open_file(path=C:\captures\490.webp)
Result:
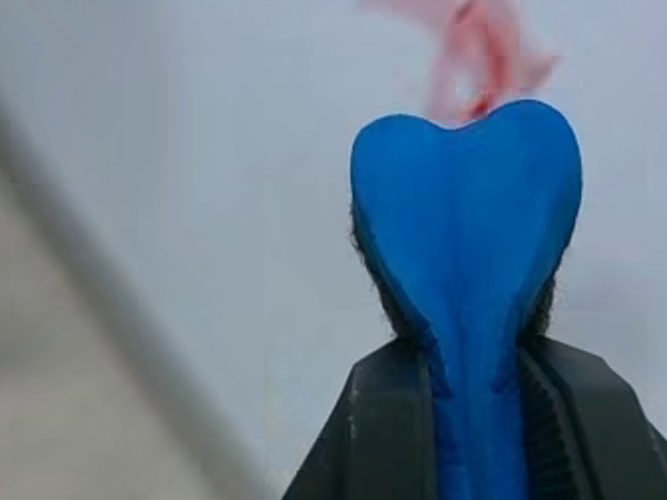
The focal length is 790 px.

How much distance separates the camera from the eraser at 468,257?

Close to 9.7 cm.

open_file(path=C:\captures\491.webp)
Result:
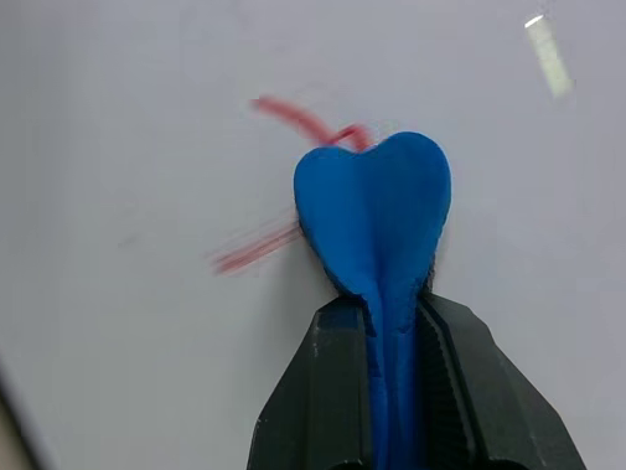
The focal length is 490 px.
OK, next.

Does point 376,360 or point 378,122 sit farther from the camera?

Farther: point 378,122

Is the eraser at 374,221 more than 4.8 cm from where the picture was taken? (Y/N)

Y

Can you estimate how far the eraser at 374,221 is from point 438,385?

Best guess: 3.9 cm.

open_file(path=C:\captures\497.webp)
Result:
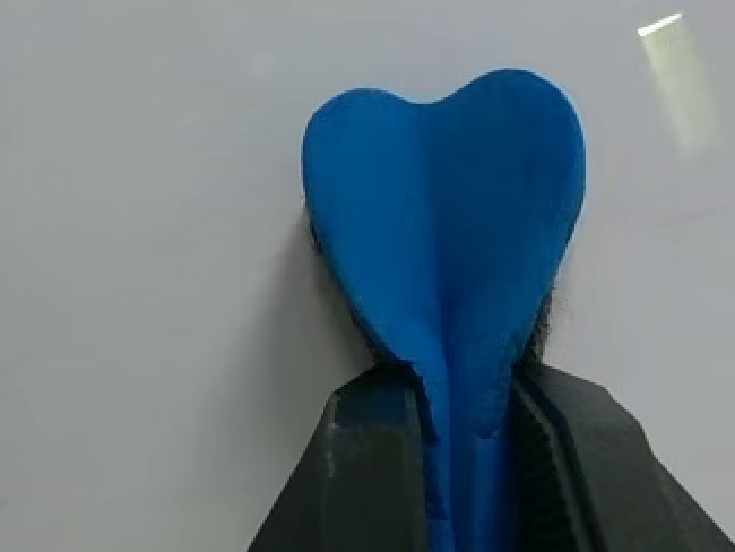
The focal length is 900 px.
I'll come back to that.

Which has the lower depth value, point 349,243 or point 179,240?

Point 349,243, it seems.

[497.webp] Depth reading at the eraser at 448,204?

About 10.4 cm.

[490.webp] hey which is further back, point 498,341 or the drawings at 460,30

The drawings at 460,30 is further away.

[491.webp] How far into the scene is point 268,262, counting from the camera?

It's about 11.8 cm away.

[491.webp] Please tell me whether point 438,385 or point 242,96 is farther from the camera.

Point 242,96 is the more distant one.

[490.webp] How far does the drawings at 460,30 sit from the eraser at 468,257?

roughly 7.7 cm

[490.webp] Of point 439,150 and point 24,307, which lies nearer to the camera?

Should be point 439,150.

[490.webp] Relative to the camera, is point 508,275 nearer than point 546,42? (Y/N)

Y

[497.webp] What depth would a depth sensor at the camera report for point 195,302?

Its depth is about 11.9 cm.

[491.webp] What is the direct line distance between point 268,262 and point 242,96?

Estimated: 4.2 cm.

